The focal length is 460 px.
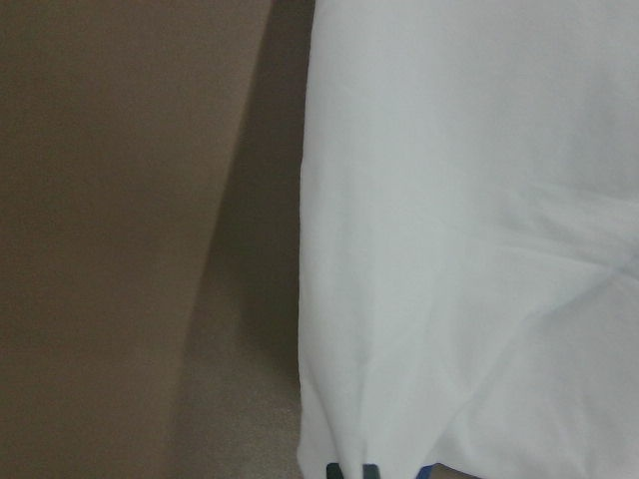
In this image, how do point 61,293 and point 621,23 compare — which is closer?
point 61,293

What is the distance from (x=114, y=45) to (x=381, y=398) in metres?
0.16

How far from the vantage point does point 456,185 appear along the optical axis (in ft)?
0.68

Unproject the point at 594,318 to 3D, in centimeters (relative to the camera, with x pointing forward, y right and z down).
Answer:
(24.2, 14.3, 4.0)

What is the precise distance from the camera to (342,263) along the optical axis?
0.17 m

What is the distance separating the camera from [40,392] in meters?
0.17

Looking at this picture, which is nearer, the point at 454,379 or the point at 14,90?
the point at 14,90

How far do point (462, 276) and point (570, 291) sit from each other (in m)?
0.06

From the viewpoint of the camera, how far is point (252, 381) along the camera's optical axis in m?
0.20

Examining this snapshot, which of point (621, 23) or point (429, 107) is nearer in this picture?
point (429, 107)

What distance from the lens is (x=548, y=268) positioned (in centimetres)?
22.4

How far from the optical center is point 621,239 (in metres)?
0.24

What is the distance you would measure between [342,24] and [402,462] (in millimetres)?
166

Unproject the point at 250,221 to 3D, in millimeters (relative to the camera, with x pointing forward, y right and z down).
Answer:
(189, -28, -9)

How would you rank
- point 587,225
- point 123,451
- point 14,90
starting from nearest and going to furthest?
point 14,90 < point 123,451 < point 587,225

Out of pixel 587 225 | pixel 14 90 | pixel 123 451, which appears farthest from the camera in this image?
pixel 587 225

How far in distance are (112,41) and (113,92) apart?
0.02m

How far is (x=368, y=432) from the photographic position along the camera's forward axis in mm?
154

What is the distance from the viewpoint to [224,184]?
18.5cm

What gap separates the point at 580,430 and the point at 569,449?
1.2cm

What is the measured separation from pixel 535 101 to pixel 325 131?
11.2 centimetres

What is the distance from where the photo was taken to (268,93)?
0.19 m

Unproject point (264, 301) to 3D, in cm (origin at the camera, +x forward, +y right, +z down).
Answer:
(19.5, -2.3, 2.5)
